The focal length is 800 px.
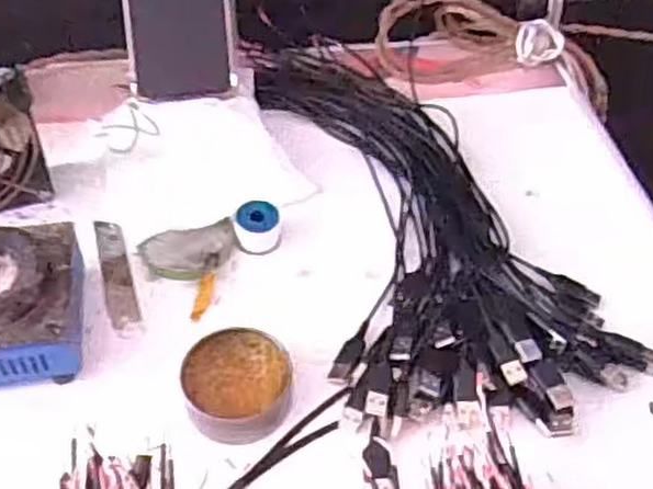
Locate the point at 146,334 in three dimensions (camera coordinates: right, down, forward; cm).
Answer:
(-11.4, 5.7, 50.8)

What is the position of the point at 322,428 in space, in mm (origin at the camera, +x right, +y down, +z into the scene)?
(-3, 107, 464)

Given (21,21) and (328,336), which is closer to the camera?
(328,336)

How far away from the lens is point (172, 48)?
61.1 cm

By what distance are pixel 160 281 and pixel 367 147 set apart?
19.0 centimetres

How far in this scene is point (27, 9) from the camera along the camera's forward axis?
68.5cm

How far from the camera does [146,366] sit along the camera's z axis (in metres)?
0.493

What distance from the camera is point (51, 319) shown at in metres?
0.468

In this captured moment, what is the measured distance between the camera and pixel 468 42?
2.334 feet

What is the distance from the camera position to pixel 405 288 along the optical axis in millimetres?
526

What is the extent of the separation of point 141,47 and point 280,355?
27.7 centimetres

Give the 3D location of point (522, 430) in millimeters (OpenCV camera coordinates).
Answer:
(115, 109, 463)

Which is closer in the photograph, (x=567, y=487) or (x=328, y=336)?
(x=567, y=487)

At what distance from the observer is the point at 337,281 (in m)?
0.540

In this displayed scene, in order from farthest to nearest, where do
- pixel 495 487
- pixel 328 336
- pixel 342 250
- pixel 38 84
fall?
pixel 38 84
pixel 342 250
pixel 328 336
pixel 495 487

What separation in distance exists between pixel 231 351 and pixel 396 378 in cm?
10.1

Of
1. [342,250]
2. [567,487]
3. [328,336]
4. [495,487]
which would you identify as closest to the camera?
[495,487]

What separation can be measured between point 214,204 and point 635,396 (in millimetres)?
310

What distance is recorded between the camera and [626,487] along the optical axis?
0.445 metres

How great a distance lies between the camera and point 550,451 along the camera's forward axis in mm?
454

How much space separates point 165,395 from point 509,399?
204 mm

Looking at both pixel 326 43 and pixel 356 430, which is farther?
pixel 326 43

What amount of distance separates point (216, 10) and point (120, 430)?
337mm
